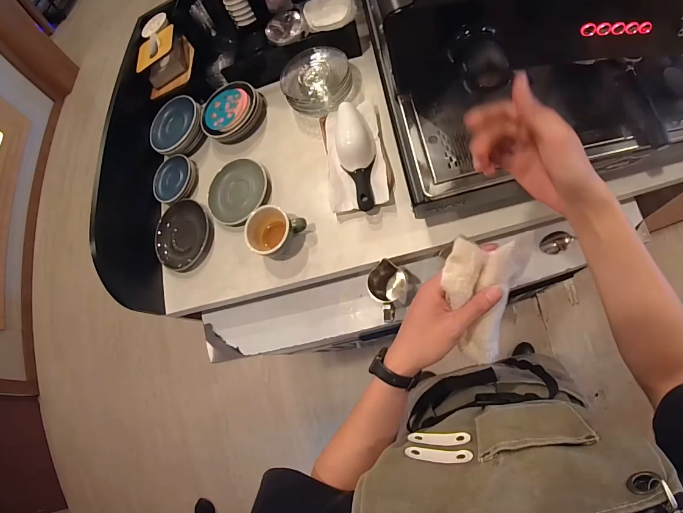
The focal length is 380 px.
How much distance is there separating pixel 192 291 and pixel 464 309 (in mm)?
585

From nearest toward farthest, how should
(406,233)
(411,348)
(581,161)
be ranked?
(581,161), (411,348), (406,233)

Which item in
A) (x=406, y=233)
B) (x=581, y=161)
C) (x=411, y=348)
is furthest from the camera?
(x=406, y=233)

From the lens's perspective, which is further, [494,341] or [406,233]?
[406,233]

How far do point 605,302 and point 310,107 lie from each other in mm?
668

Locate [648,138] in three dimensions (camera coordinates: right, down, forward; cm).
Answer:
(47.8, -18.9, 42.7)

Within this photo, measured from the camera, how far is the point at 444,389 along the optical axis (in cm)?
50.7

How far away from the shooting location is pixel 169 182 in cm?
78.5

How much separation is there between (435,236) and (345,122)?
0.27 m

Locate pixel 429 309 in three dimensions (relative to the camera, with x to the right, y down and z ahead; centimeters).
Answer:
(9.0, 5.5, 38.3)

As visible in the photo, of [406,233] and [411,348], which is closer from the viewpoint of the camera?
[411,348]

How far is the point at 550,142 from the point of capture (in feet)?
0.89

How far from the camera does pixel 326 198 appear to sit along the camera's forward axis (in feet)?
2.34

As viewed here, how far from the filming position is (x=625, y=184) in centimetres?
55.4

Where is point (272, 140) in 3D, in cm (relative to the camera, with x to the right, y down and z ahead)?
(-15.7, -24.4, 77.8)

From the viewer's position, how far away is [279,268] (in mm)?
699

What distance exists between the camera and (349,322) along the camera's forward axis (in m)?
0.73

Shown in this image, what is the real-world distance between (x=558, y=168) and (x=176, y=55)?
0.88 meters

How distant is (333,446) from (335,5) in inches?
30.68

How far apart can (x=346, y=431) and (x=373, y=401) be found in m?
0.05

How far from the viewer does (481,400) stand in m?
0.45

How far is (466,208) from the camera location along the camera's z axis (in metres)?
0.64
